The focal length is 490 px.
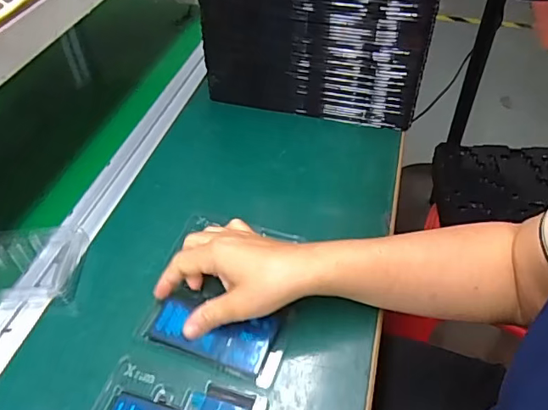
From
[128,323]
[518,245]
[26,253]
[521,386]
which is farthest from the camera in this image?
[26,253]

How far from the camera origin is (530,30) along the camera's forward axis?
1.930 meters

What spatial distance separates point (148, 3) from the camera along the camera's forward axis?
0.871 metres

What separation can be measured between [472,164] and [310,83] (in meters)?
0.400

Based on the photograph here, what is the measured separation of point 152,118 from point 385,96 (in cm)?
30.0

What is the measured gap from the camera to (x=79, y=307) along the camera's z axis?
471 mm

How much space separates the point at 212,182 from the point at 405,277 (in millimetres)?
257

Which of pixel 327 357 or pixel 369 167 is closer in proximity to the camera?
pixel 327 357

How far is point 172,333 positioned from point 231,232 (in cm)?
9.8

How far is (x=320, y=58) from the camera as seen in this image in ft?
1.868

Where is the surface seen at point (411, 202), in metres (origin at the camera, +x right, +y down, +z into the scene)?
(0.423, -0.015, 1.463)

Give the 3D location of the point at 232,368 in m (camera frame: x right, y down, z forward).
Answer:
(-0.032, 0.130, 0.423)

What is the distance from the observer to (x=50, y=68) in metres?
0.935

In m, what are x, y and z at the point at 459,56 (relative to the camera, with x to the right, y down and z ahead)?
(0.874, -0.700, 2.151)

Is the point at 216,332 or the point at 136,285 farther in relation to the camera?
the point at 136,285

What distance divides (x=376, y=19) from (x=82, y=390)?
1.463 feet

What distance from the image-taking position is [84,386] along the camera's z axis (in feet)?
1.383

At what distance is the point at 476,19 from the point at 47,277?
2.216 meters

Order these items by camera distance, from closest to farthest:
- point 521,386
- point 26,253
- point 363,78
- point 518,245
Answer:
point 521,386, point 518,245, point 26,253, point 363,78

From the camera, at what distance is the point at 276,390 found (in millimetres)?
417

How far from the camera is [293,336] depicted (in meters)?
0.458

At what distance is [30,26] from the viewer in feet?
1.385

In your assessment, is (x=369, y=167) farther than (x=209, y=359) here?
Yes
